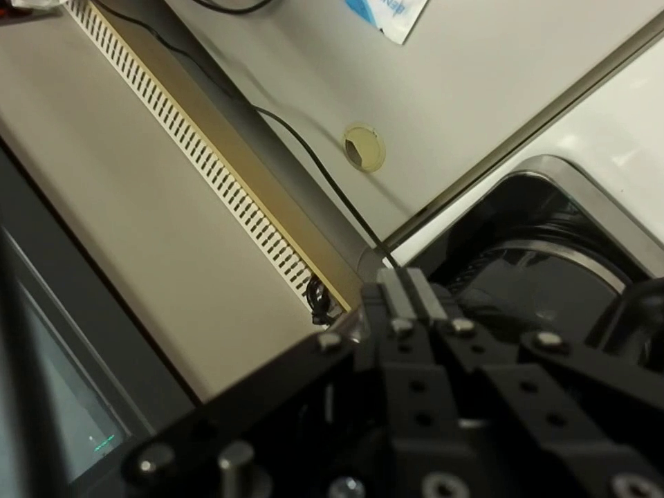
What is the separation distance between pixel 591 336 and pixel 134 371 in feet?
1.552

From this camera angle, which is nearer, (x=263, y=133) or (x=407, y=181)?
(x=407, y=181)

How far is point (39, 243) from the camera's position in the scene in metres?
0.599

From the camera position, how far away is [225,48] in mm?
857

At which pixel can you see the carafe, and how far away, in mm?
(530, 290), 370 mm

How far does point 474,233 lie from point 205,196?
0.464 m

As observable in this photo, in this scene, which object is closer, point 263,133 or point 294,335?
point 294,335

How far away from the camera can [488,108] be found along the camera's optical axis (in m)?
0.623

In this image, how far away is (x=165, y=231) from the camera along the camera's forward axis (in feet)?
2.294

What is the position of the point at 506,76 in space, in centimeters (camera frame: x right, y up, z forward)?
(19.8, 19.6, 58.7)

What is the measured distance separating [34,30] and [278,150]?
1.369 ft

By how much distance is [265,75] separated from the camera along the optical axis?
826 mm

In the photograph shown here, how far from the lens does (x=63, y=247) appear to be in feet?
2.005

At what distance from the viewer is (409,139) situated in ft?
2.341

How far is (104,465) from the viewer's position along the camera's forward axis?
0.568 m

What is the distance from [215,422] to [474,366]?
56mm

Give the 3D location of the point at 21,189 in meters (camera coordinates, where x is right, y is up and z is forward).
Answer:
(-0.390, 0.074, 0.622)

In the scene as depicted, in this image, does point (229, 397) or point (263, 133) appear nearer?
point (229, 397)
